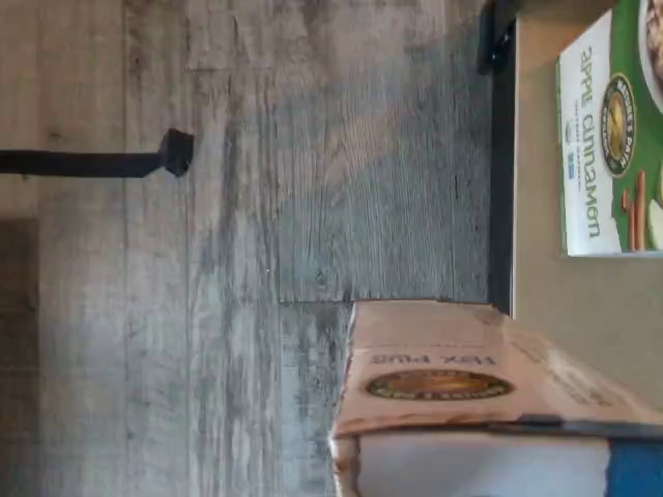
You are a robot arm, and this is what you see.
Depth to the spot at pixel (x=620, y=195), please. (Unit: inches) That's 12.1 inches.
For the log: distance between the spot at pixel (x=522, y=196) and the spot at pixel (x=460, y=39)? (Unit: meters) Looks like 0.153 meters.
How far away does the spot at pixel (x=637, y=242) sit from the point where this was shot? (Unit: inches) Roughly 11.7 inches.
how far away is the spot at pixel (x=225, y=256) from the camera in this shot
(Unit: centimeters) Its depth is about 47.3 centimeters.
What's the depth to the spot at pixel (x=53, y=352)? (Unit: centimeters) Around 47.4 centimeters.
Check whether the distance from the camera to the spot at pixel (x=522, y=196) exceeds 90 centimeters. nope
